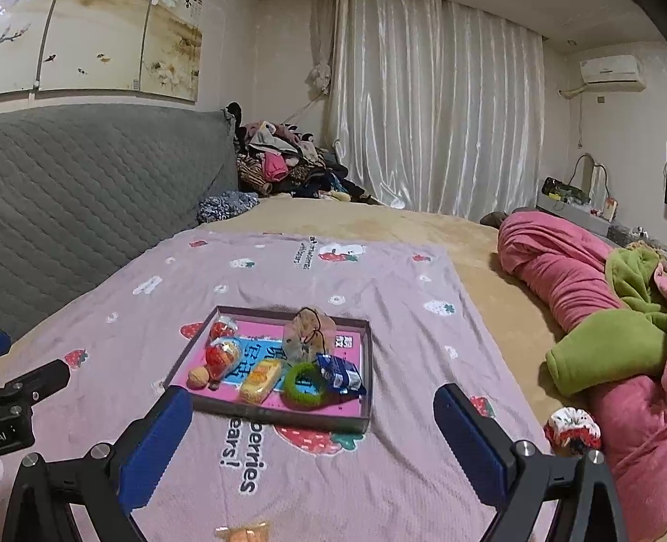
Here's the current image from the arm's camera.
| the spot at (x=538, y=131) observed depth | 2.25 m |
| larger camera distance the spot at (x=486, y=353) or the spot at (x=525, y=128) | the spot at (x=525, y=128) |
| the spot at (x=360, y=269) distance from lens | 0.80 m |
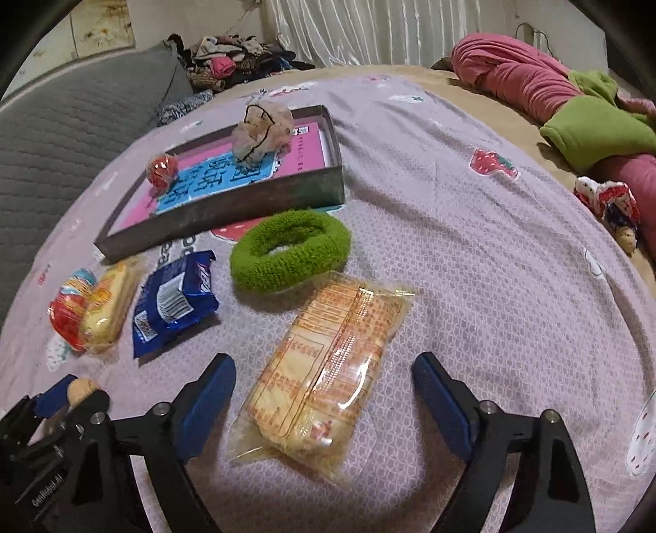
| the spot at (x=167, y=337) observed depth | 0.13 m |
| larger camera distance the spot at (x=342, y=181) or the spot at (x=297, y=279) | the spot at (x=342, y=181) |
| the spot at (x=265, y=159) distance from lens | 0.28 m |
